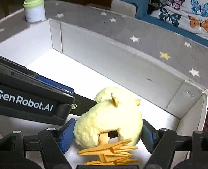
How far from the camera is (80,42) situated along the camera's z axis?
24.7cm

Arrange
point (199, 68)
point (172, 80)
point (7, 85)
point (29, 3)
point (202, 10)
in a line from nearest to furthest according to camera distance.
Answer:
point (7, 85) < point (172, 80) < point (199, 68) < point (29, 3) < point (202, 10)

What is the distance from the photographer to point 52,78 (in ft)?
0.826

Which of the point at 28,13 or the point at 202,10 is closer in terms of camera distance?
the point at 28,13

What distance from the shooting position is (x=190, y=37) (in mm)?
1092

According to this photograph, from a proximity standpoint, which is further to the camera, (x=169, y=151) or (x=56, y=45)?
(x=56, y=45)

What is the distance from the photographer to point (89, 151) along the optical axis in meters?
0.108

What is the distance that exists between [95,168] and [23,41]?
24.9 cm

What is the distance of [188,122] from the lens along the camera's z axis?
17.1cm

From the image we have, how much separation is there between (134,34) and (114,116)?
0.311 m

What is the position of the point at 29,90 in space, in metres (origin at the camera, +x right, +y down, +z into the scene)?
(-0.037, 0.003, 0.072)

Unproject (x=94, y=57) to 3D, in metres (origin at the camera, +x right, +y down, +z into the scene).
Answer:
(-0.016, -0.043, 0.249)

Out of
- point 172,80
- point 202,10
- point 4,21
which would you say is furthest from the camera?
point 202,10

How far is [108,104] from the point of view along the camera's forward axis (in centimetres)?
12.1

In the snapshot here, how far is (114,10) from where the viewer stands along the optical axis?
3.559 feet

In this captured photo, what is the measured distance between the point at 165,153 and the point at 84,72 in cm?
21.5

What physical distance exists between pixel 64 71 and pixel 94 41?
7.6cm

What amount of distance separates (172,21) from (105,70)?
122.7 cm

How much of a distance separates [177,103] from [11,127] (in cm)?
23.2

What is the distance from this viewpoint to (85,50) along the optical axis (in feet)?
0.826

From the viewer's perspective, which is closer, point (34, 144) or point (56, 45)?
point (34, 144)

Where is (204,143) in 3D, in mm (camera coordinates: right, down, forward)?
(57, 34, 71)

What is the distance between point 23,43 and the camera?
0.240 m
